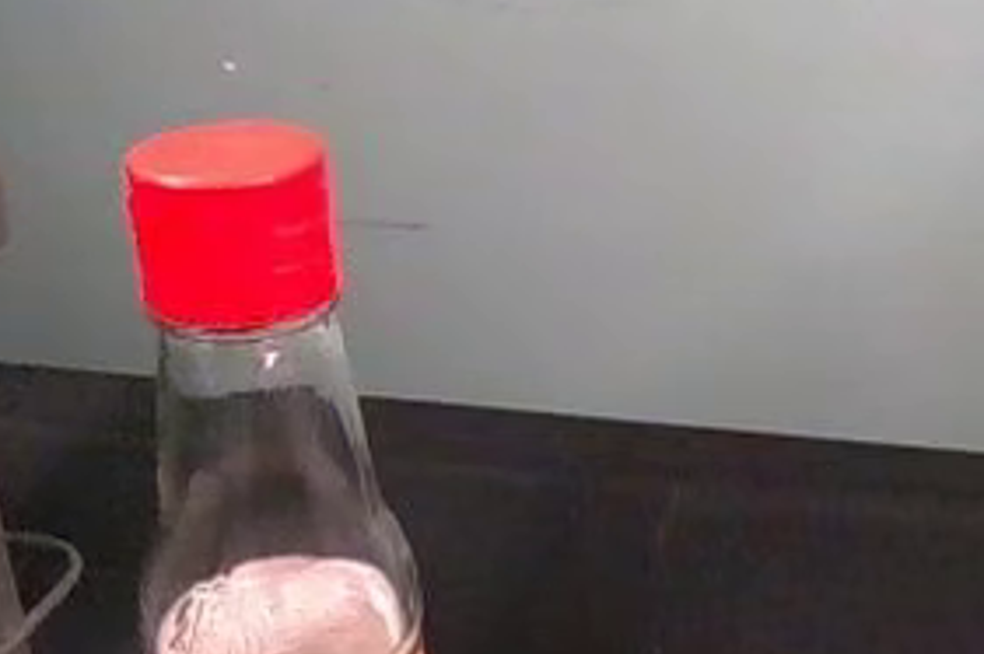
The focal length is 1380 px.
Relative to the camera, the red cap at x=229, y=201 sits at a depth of 20 centimeters.
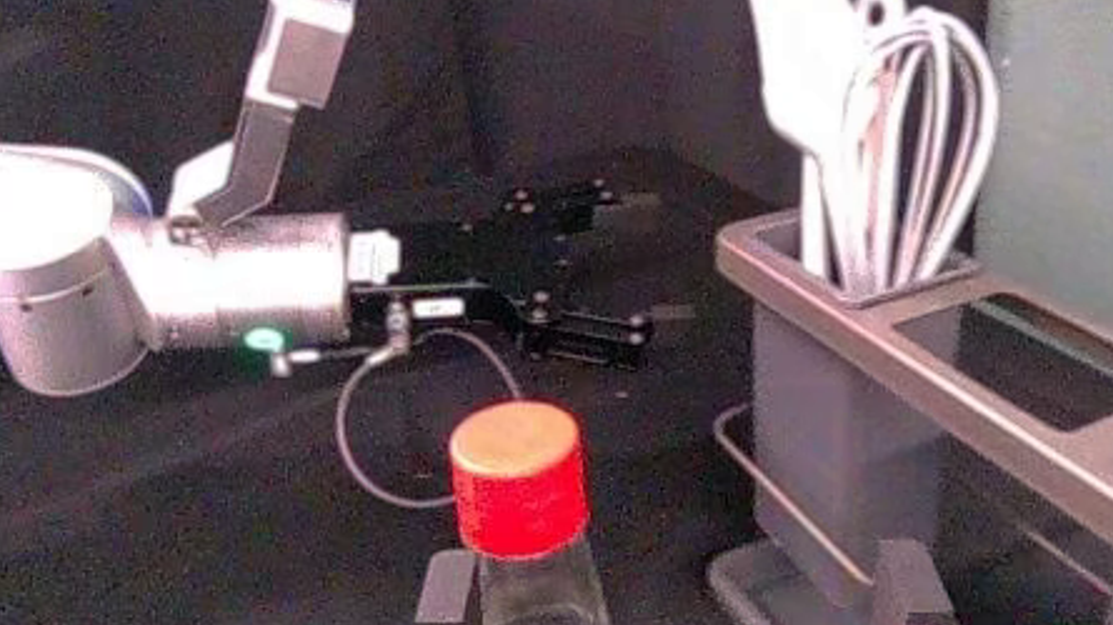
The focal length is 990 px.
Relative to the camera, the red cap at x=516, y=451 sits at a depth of 21 centimeters.
